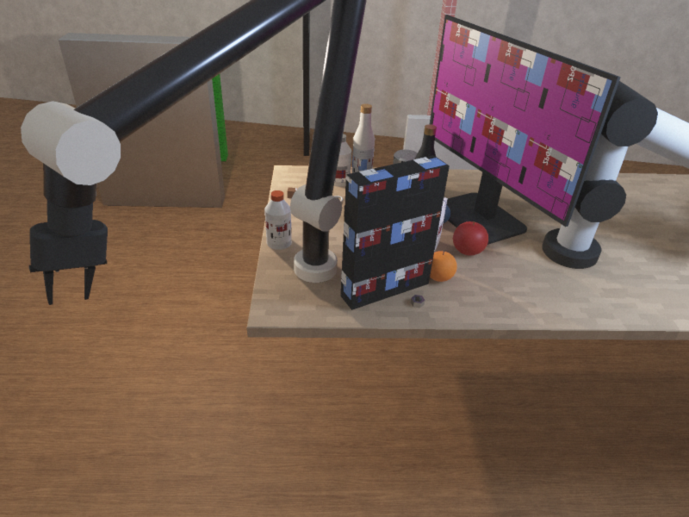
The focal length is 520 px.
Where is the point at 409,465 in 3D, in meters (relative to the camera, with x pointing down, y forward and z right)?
(0.641, 1.609, 0.201)

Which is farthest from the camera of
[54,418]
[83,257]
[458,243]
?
[54,418]

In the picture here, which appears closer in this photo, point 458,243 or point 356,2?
point 356,2

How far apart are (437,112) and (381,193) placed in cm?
59.9

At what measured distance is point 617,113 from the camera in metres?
1.017

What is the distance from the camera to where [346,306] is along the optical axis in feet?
3.610

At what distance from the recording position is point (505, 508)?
151.1 centimetres

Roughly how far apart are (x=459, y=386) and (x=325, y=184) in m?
1.118

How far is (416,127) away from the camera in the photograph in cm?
232.6

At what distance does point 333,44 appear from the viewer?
3.045ft

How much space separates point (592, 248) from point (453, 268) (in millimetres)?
372

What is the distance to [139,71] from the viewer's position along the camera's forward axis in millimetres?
640

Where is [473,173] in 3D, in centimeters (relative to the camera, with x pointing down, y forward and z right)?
(-26.4, 161.7, 40.0)

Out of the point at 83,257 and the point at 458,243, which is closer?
the point at 83,257

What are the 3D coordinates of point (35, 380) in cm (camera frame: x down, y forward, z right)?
(42.5, 181.4, -107.7)

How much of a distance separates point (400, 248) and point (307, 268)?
0.716ft

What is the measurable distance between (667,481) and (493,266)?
994 mm

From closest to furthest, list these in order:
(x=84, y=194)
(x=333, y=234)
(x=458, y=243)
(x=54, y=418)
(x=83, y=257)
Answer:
(x=84, y=194)
(x=83, y=257)
(x=458, y=243)
(x=333, y=234)
(x=54, y=418)

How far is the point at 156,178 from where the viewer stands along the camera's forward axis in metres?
2.659

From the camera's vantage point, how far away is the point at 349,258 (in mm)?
1033

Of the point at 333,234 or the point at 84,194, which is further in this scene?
the point at 333,234

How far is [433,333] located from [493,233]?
399 millimetres

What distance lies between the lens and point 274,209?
119.7cm
